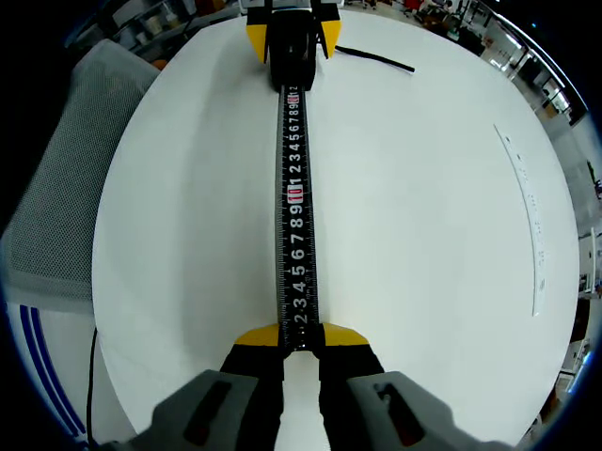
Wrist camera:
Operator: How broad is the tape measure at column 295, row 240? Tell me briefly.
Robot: The tape measure at column 295, row 240: about 23 mm.
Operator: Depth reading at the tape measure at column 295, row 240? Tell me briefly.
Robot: Looks like 118 mm.
